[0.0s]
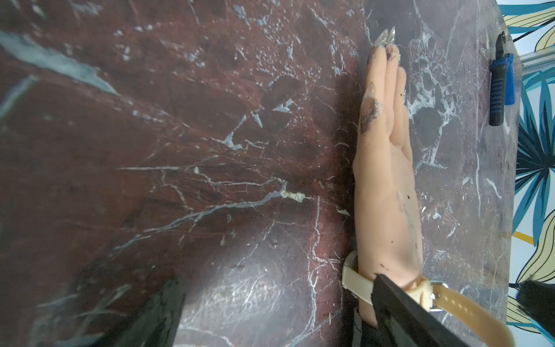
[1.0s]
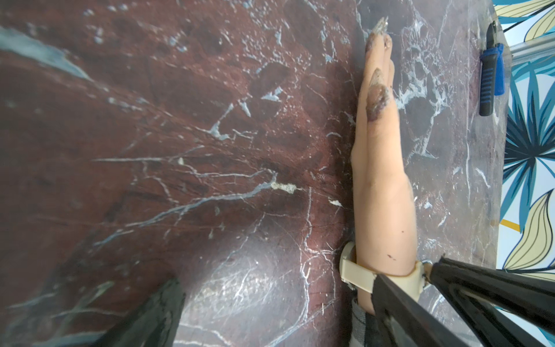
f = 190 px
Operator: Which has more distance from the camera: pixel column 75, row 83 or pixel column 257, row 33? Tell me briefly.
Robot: Farther: pixel column 257, row 33
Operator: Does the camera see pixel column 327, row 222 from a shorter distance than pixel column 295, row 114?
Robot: no
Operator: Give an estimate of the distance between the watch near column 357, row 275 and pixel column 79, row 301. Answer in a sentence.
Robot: I'd say 15.5 centimetres.
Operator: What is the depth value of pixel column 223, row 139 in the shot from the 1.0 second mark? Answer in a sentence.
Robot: The camera is 10.8 centimetres from pixel column 223, row 139 in the shot from the 1.0 second mark.
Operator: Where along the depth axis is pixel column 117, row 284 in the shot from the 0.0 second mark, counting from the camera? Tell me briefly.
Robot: Maybe 8.5 centimetres.
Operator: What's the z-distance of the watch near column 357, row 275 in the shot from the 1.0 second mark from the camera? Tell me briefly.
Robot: Roughly 14.3 centimetres.
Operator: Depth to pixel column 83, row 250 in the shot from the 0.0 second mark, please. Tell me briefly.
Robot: About 7.9 centimetres from the camera.
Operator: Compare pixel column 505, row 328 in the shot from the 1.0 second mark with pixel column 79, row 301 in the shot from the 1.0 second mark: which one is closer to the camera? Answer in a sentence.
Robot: I'd say pixel column 79, row 301 in the shot from the 1.0 second mark.
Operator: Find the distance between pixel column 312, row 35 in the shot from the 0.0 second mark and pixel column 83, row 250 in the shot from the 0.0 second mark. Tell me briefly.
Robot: Approximately 17.2 centimetres.
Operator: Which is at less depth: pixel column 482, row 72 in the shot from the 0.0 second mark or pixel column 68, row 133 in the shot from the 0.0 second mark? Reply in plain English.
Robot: Should be pixel column 68, row 133 in the shot from the 0.0 second mark.
